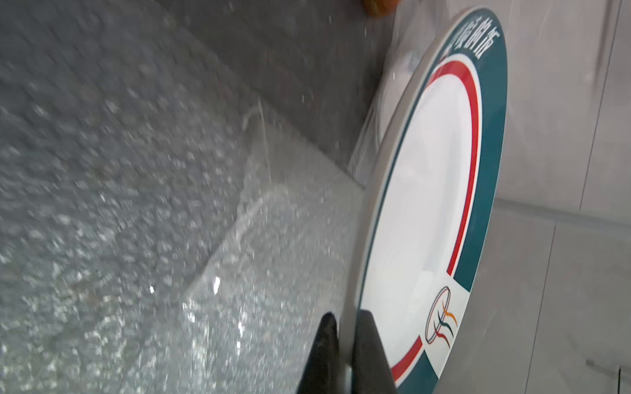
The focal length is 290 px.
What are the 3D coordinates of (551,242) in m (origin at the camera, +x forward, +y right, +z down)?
(0.758, 0.660, 0.120)

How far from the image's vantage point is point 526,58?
0.478m

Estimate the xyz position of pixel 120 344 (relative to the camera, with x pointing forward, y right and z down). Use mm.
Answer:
(195, -114, 81)

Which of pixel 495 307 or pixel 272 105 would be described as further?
pixel 495 307

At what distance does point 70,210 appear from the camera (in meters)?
0.166

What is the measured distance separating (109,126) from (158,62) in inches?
1.72

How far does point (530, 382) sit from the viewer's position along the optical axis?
672 millimetres

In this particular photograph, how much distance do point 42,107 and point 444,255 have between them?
23.4 cm

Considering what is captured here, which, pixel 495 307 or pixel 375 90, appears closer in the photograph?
pixel 375 90

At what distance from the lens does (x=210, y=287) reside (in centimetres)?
22.9

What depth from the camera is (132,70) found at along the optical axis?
171 mm

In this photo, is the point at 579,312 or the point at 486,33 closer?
the point at 486,33

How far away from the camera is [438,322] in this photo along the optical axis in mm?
192

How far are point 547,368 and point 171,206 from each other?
34.44 inches

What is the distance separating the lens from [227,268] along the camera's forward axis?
0.774ft

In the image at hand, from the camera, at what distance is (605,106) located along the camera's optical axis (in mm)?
467

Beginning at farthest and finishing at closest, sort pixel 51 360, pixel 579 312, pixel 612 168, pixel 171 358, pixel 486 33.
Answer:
pixel 579 312, pixel 612 168, pixel 171 358, pixel 51 360, pixel 486 33

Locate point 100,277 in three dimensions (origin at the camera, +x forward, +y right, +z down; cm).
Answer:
(18.1, -11.7, 4.1)

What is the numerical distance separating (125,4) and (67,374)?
0.617 feet

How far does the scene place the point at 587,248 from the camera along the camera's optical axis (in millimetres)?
709

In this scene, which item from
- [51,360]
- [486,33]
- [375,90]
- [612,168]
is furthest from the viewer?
[612,168]

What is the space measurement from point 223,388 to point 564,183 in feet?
2.704

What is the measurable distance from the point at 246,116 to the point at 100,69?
0.087m
